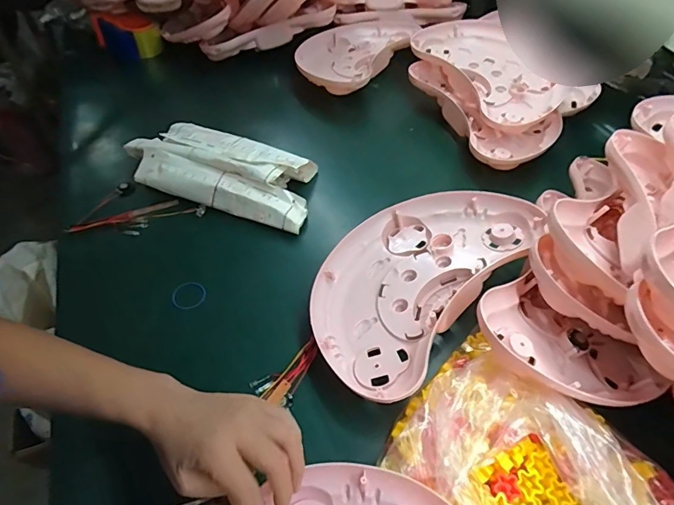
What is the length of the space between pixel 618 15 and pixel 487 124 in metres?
0.359

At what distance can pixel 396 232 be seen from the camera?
0.653m

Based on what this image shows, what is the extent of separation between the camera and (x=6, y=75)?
1371 millimetres

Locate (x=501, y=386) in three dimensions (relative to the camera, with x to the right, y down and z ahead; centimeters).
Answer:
(17.7, 14.5, 45.6)

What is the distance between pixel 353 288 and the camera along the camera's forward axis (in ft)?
1.943

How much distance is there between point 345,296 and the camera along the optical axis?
583mm

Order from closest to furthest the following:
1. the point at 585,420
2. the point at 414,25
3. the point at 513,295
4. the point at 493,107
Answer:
the point at 585,420 < the point at 513,295 < the point at 493,107 < the point at 414,25

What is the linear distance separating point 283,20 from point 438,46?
0.360 m

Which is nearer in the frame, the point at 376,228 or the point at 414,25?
the point at 376,228

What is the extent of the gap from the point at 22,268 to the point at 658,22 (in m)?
1.229

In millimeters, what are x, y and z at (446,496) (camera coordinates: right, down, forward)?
(100, 224, 386)

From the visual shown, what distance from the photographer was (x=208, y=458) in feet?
1.082

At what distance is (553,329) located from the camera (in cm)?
50.7

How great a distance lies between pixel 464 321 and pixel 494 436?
16.6 centimetres

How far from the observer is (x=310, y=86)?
91.3 centimetres

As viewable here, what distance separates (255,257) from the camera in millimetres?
658

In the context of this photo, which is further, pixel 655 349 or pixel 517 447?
pixel 517 447

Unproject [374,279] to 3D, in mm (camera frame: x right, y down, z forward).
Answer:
(53, 38, 598)

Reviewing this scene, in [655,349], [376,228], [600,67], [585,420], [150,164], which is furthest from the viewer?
[600,67]

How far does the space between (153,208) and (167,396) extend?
1.364 ft

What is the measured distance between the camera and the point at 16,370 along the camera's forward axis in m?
0.364

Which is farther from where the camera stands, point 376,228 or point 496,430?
point 376,228

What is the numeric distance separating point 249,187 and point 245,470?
445 mm
